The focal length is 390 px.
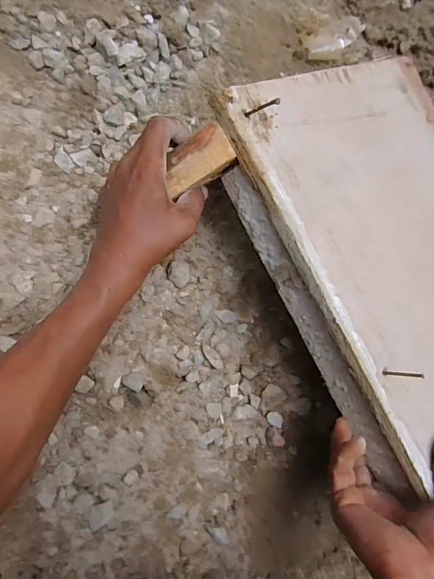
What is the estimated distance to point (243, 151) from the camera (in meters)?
0.313

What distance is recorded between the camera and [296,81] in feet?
1.223

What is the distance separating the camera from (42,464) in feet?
1.175

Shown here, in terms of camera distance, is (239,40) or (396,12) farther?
(396,12)

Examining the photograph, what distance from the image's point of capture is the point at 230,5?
498 millimetres

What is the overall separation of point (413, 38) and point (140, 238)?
1.635 ft

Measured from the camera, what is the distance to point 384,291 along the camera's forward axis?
0.353m

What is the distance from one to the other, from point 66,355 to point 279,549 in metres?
0.317

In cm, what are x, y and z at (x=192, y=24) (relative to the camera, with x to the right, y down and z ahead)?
(-3.3, -32.6, 48.0)

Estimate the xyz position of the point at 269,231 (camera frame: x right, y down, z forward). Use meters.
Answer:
(0.043, -0.049, 0.336)

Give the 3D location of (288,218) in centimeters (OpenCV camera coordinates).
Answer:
(5.5, -5.6, 31.3)

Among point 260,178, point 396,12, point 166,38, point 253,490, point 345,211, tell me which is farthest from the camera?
point 396,12

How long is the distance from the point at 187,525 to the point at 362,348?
0.793 ft

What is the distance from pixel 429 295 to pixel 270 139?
0.213 metres

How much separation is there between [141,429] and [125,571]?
13.4 cm

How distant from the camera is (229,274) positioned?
0.432 m

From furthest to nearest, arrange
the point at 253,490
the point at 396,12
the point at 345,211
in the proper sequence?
the point at 396,12 > the point at 253,490 > the point at 345,211

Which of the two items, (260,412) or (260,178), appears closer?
(260,178)

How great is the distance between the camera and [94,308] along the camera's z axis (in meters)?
0.279

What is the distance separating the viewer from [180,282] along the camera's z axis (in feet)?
1.325

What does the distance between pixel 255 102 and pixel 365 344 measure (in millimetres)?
218

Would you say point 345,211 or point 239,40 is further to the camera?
point 239,40

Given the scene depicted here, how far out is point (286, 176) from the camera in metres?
0.328
